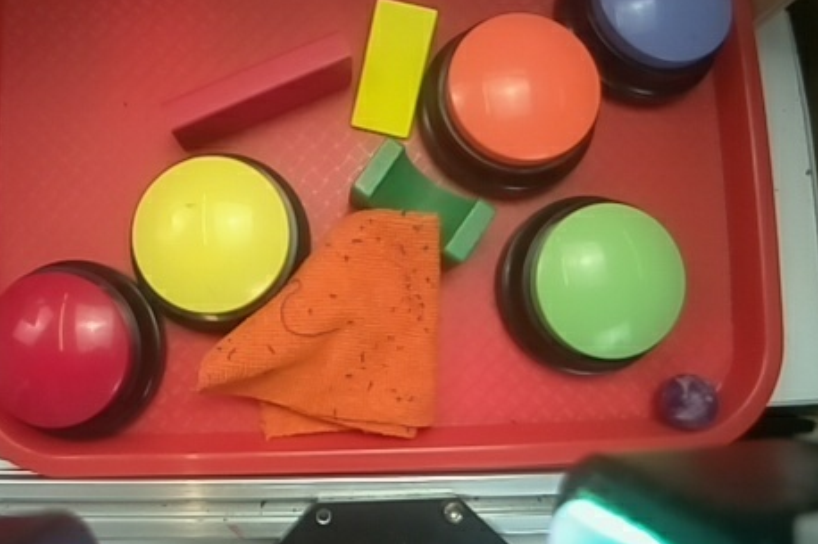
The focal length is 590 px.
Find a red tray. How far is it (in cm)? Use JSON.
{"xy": [27, 65], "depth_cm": 29.0}
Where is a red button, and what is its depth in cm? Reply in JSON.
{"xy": [65, 348], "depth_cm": 25.5}
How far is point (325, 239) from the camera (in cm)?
26.9
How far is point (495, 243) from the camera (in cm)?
29.2
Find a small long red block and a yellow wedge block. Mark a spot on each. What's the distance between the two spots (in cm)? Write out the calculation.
Small long red block: at (261, 91), depth ≈ 26.5 cm
Yellow wedge block: at (392, 65), depth ≈ 28.0 cm
Gap across the image ≈ 6.4 cm
Depth gap = 28.0 − 26.5 = 1.5 cm
Distance = √(gap across the image² + depth gap²) = √(6.4² + 1.5²) = 6.6 cm
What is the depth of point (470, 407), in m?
0.290
